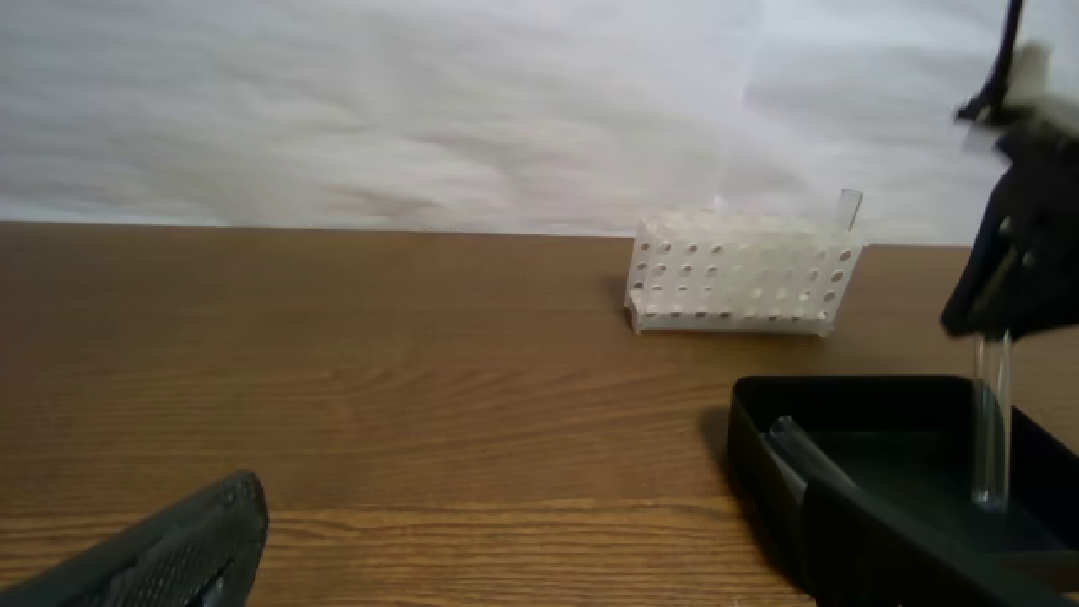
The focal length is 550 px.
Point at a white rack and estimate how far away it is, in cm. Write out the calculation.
Pixel: (740, 275)
Endpoints: (631, 271), (851, 275)
Span in pixels = √((851 − 631)² + (275 − 271)²) = 220 px
Actual span ≈ 19.3 cm
Depth = focal length × actual span / span in pixels = 550 × 19.3 / 220 = 48.2 cm
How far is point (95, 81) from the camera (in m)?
0.528
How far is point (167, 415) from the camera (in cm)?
35.2
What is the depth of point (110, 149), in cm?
56.1
